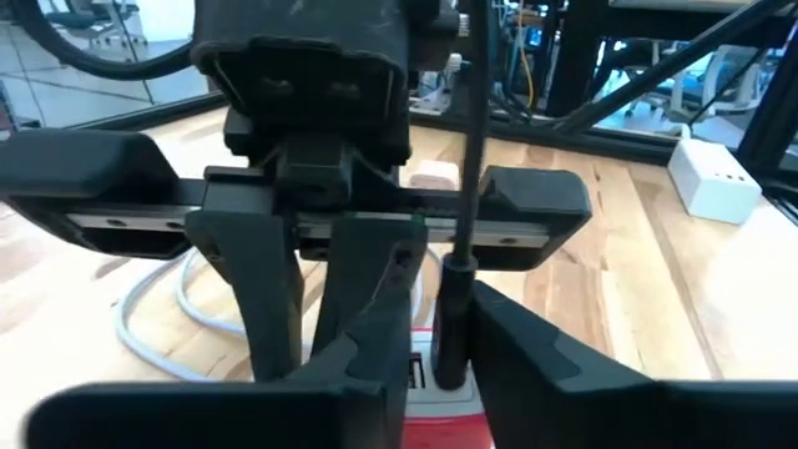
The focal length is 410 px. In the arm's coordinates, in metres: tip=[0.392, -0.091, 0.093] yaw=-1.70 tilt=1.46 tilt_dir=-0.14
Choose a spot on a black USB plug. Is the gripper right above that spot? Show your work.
Black USB plug: at (451, 329)
Where the gripper would land: below the image
Offset right in the image ≈ 0.002 m
Offset up in the image ≈ -0.014 m (measured parallel to the ground, though from here the point appears above the landing spot)
Image right, in the arm's axes = (cos(yaw), sin(yaw)) = (cos(-1.70), sin(-1.70)) = (-0.129, -0.992)
Image up, in the arm's axes = (-sin(yaw), cos(yaw)) = (0.992, -0.129)
Move = offset right × image right + offset up × image up = 0.002 × (-0.129, -0.992) + (-0.014) × (0.992, -0.129) = (-0.014, 0.000) m
Goal = tip + move = (0.392, -0.091) + (-0.014, 0.000) = (0.378, -0.091) m
Length of the move = √((-0.014)² + 0.000²) = 0.014 m
Lined up (within 0.02 m)? 0.014 < 0.02, so yes
